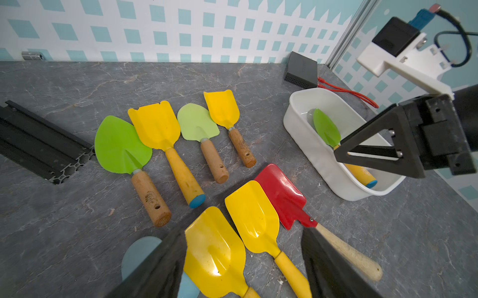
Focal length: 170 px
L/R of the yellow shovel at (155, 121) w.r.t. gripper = left
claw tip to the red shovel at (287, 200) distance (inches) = 8.5
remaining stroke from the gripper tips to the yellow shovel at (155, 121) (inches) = 9.0
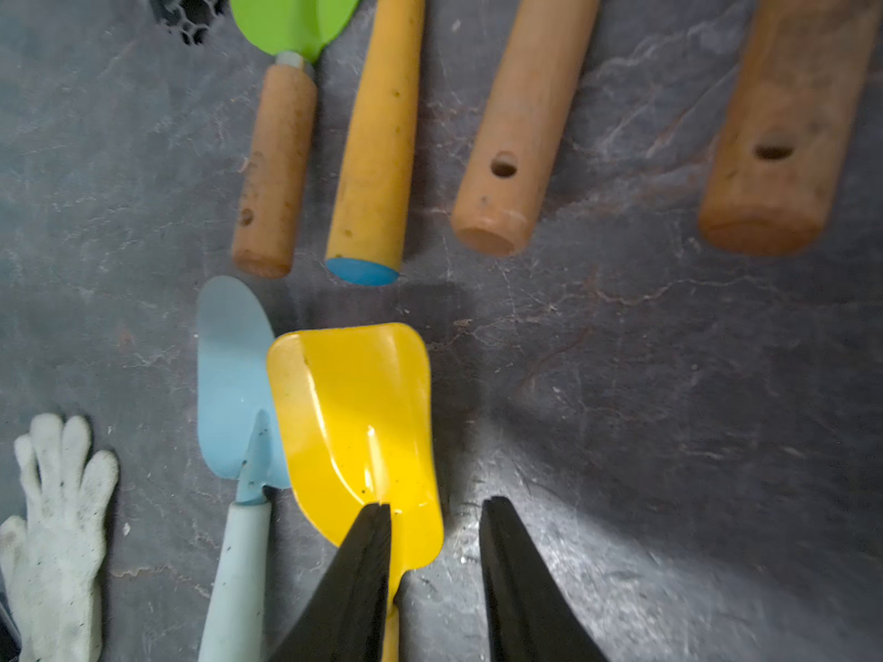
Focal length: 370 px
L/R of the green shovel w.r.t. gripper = left
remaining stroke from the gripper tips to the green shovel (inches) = 5.5
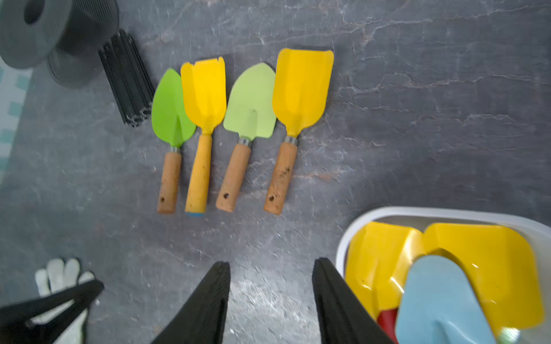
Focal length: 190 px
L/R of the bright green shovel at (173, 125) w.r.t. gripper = left
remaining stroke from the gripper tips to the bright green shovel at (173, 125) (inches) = 9.1
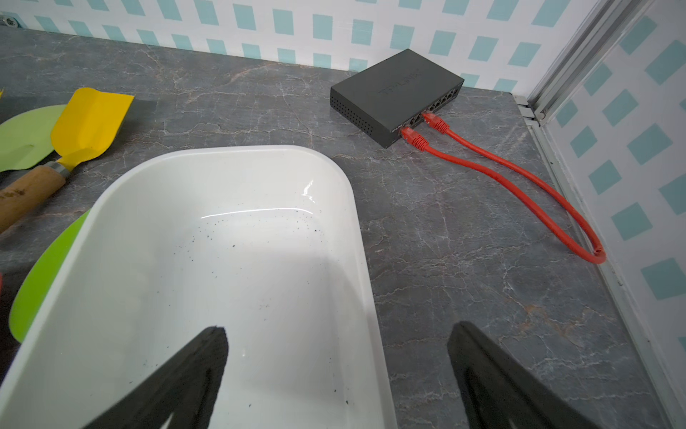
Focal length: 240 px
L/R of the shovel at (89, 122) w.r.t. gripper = left
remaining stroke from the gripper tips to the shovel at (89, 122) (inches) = 8.3
